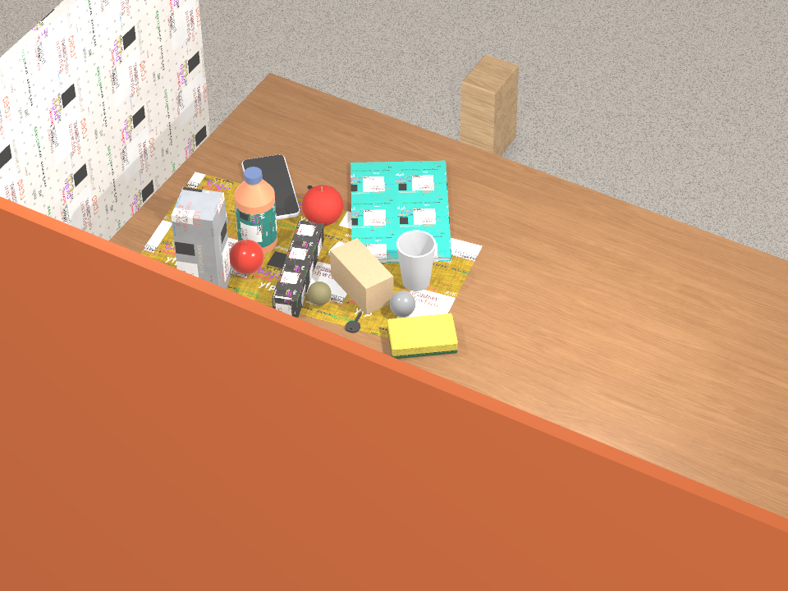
Judging from the image, the sponge located at 422,336 is about 0.11 meters long.
The estimated width of the cup located at 416,258 is 0.06 meters.
The box located at 361,276 is approximately 0.08 meters in width.
As the crow flies, the box located at 361,276 to the ball located at 402,304 is 0.08 meters.
Measured along its longest side, the larger of the box located at 361,276 and the cup located at 416,258 is the box.
